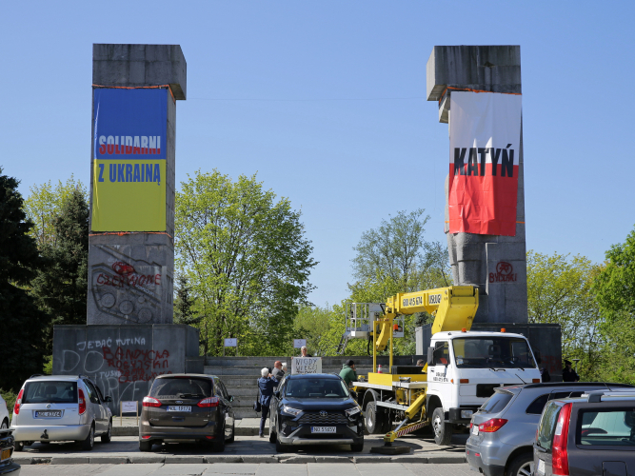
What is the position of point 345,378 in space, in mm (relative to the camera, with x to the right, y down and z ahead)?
(775, 3947, 19729)

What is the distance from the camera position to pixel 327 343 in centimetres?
6452

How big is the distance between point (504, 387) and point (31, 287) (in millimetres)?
30965

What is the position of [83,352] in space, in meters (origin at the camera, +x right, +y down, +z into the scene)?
(-7.51, 3.68, 22.41)

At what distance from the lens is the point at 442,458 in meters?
13.7

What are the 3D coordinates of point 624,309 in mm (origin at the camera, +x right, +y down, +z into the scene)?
(20586, 4829, 47367)

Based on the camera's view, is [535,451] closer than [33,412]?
Yes

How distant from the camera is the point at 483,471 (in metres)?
9.80

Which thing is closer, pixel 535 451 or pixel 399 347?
pixel 535 451

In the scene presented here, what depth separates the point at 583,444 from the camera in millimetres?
6309

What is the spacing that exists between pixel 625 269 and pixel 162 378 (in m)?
41.8

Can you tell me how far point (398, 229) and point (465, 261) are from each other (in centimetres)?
3379

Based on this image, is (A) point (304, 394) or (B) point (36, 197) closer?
(A) point (304, 394)

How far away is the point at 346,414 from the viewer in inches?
553

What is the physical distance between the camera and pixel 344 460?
44.3 ft

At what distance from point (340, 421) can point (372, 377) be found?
456 cm

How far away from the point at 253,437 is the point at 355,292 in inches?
1562

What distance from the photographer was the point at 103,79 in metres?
24.1

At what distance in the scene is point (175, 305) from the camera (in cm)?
4356

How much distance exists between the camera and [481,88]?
25.3 m

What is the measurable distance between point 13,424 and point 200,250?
1196 inches

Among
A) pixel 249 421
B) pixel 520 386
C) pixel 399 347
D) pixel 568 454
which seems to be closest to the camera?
pixel 568 454

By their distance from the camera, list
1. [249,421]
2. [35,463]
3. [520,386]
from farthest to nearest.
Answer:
1. [249,421]
2. [35,463]
3. [520,386]
